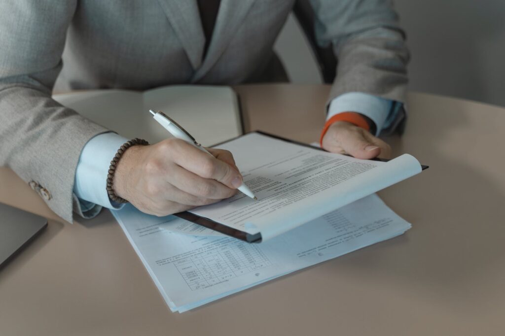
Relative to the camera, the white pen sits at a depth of 27 inches.
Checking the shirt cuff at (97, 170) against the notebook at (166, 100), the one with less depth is the shirt cuff.
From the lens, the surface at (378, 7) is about 41 inches away.
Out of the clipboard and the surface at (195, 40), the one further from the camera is the surface at (195, 40).
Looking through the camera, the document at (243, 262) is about 26 inches away.
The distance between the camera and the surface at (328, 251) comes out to 27 inches.
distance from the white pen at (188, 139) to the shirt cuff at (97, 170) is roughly 4 inches
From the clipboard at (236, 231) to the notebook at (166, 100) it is 15 inches.
